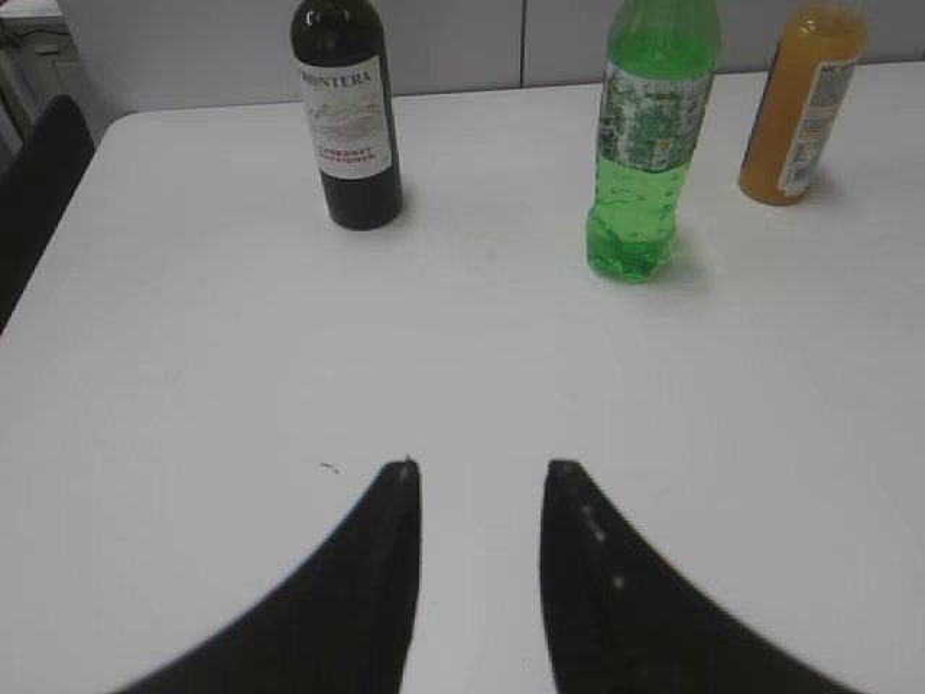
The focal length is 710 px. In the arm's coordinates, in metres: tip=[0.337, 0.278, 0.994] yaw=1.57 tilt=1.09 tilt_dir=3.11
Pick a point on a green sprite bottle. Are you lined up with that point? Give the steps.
Green sprite bottle: at (652, 138)
Where the gripper would land, going straight down: below the image
Error right in the image ≈ 0.112 m
Error up in the image ≈ 0.304 m
Image right, in the arm's axes = (cos(yaw), sin(yaw)) = (cos(1.57), sin(1.57)) = (0.001, 1.000)
Image up, in the arm's axes = (-sin(yaw), cos(yaw)) = (-1.000, 0.001)
Move = error right * image right + error up * image up = 0.112 * (0.001, 1.000) + 0.304 * (-1.000, 0.001) = (-0.304, 0.112) m
Target = tip + move = (0.337, 0.278) + (-0.304, 0.112) = (0.033, 0.390) m
Distance to move = sqrt((-0.304)^2 + 0.112^2) = 0.324 m
Lined up (within 0.02 m)? 0.324 >= 0.02, so no
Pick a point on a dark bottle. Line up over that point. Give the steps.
Dark bottle: at (346, 114)
Where the gripper would land, going straight down: below the image
Error right in the image ≈ -0.077 m
Error up in the image ≈ 0.373 m
Image right, in the arm's axes = (cos(yaw), sin(yaw)) = (cos(1.57), sin(1.57)) = (0.001, 1.000)
Image up, in the arm's axes = (-sin(yaw), cos(yaw)) = (-1.000, 0.001)
Move = error right * image right + error up * image up = -0.077 * (0.001, 1.000) + 0.373 * (-1.000, 0.001) = (-0.373, -0.077) m
Target = tip + move = (0.337, 0.278) + (-0.373, -0.077) = (-0.036, 0.201) m
Distance to move = sqrt((-0.373)^2 + (-0.077)^2) = 0.381 m
Lined up before the move (within 0.02 m)? 0.381 >= 0.02, so no
